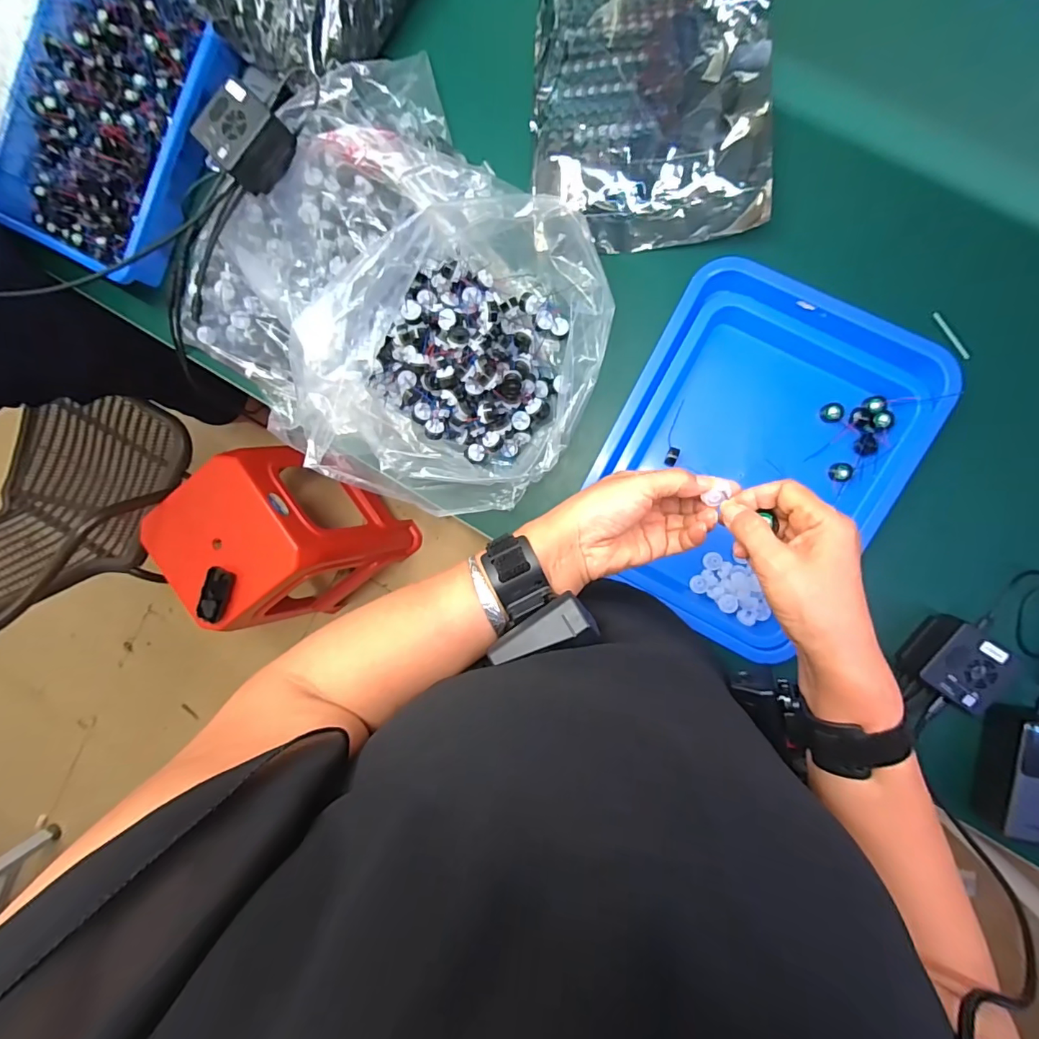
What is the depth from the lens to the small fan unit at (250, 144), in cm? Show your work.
Opposite edges: (207, 102), (285, 173)
True span across the line of sight ~ 11.3 cm
Span in the image = sqrt((285 - 207)**2 + (173 - 102)**2) = 105 px
Focal length ~ 480 px
Depth = focal length * true span / span in the image = 480 * 11.3 / 105 = 51.7 cm
